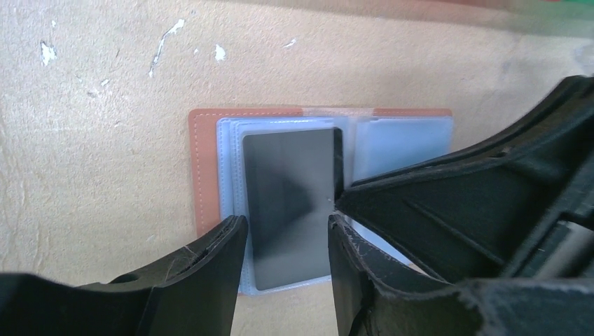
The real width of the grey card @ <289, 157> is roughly 4.6 cm.
